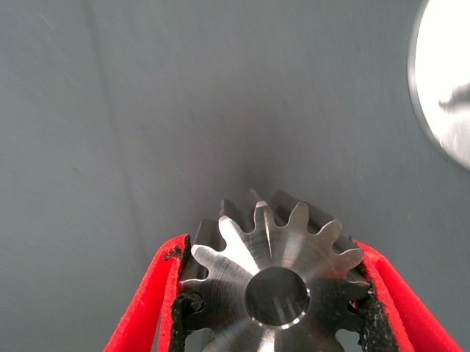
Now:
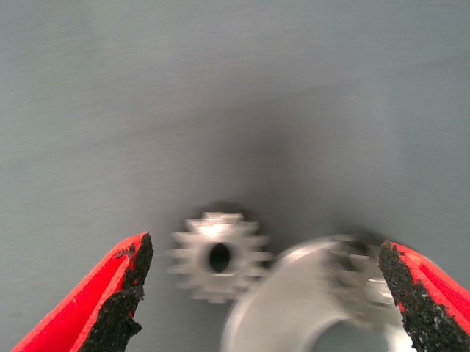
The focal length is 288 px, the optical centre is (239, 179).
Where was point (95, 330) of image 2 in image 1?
on the gripper
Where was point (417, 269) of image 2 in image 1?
on the gripper
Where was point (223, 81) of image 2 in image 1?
out of view
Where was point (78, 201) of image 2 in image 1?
out of view
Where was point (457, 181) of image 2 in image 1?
out of view
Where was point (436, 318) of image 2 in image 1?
on the gripper
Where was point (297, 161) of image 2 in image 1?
out of view
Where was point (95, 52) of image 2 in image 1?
out of view
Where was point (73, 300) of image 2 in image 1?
on the gripper
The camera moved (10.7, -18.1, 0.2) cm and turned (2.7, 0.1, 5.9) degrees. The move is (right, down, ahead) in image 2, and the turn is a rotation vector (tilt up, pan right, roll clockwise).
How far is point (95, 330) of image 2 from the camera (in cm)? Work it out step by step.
Match in image 1: it moves with the camera, so can't triangulate
Depth by eye ~ 6.2 cm
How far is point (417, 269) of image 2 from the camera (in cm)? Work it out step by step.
Match in image 1: it moves with the camera, so can't triangulate
Depth by eye ~ 8.0 cm
